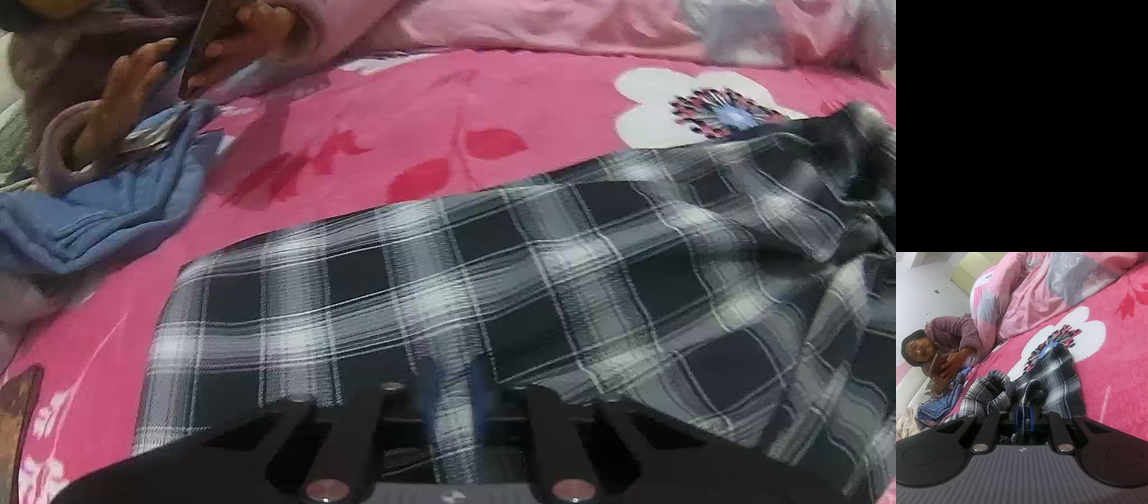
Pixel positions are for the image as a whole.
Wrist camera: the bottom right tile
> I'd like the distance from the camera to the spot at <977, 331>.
Roughly 697 millimetres.
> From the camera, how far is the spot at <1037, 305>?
391 millimetres or so.
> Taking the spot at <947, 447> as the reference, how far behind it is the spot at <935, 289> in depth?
Roughly 1593 millimetres farther from the camera.
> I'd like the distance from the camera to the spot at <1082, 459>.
Depth: 49 millimetres.
